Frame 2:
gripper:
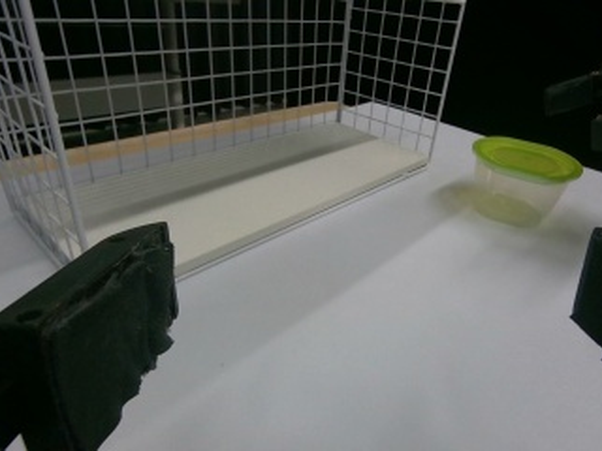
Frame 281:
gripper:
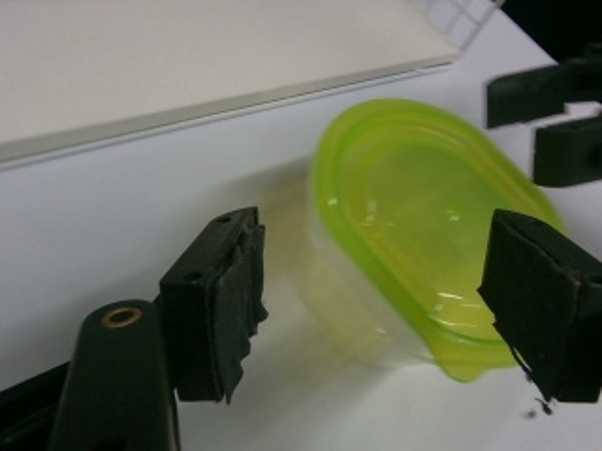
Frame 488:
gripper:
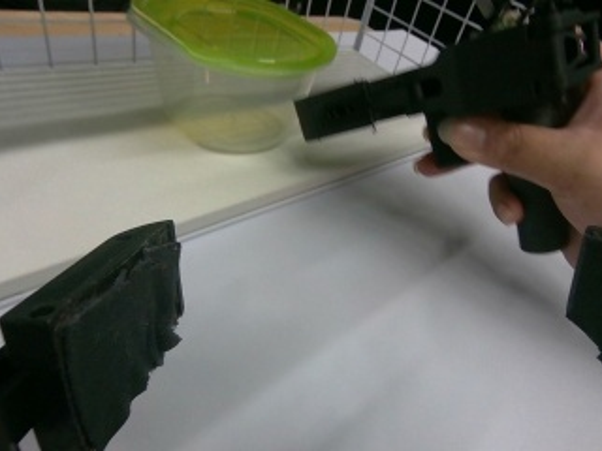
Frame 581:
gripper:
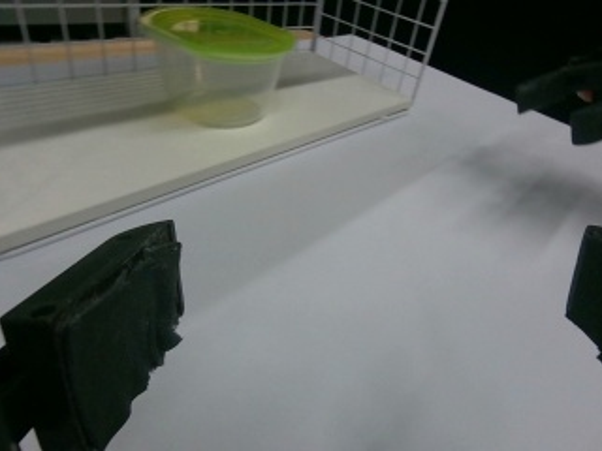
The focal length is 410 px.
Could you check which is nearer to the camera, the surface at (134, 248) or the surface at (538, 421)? The surface at (134, 248).
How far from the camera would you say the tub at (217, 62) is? About 27.0 cm.
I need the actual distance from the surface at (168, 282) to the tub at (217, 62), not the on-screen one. About 22.2 cm.
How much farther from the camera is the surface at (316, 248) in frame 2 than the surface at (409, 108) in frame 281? 18.2 cm.
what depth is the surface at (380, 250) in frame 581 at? About 25.2 cm.
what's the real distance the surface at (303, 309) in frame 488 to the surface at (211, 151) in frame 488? About 10.8 cm.
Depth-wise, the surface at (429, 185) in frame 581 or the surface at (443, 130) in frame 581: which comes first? The surface at (429, 185) in frame 581.
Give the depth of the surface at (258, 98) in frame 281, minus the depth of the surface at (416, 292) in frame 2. -8.3 cm.
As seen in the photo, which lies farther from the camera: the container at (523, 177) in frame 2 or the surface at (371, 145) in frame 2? The surface at (371, 145) in frame 2.
